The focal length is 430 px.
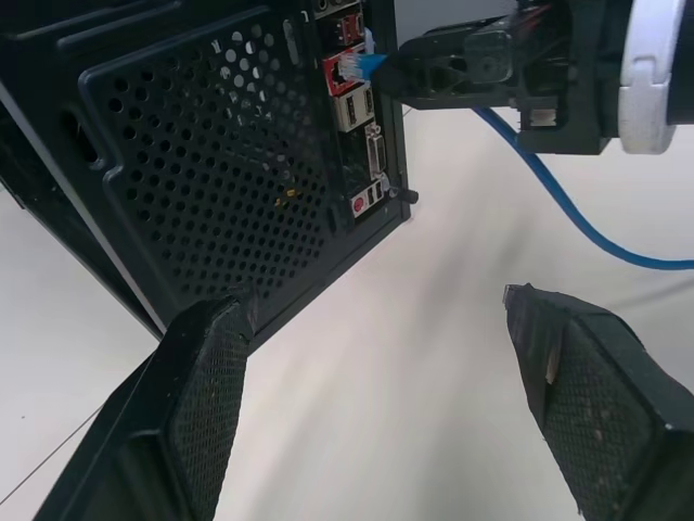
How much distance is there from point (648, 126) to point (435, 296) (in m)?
0.164

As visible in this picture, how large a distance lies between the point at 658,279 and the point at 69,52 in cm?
29.7

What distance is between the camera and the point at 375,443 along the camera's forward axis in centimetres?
20.4

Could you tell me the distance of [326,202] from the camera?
0.831ft

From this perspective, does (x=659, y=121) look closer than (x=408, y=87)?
Yes

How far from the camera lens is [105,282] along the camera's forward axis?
30.8 centimetres

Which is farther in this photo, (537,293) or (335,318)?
(335,318)

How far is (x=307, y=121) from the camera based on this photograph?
0.714ft

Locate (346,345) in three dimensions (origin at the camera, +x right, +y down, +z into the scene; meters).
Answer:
(0.000, 0.048, 0.250)

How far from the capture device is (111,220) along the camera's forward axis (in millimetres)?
166

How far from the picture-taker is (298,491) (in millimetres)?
194

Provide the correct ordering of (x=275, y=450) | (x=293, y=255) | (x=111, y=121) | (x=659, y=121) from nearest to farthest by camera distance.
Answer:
1. (x=659, y=121)
2. (x=111, y=121)
3. (x=275, y=450)
4. (x=293, y=255)

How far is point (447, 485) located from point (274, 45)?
20.8 cm

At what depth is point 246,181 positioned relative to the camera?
20.5cm

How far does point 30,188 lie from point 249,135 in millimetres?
353

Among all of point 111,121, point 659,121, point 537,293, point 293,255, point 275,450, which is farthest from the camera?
point 293,255

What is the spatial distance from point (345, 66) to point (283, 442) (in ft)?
0.613

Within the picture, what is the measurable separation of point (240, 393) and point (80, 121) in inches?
4.61

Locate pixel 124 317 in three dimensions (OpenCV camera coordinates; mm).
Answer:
(-156, 38, 298)

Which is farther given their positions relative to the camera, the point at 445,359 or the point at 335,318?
the point at 335,318

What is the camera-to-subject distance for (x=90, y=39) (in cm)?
13.9

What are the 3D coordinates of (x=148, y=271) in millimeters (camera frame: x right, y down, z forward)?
(-87, 3, 185)

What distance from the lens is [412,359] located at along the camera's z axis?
235 mm
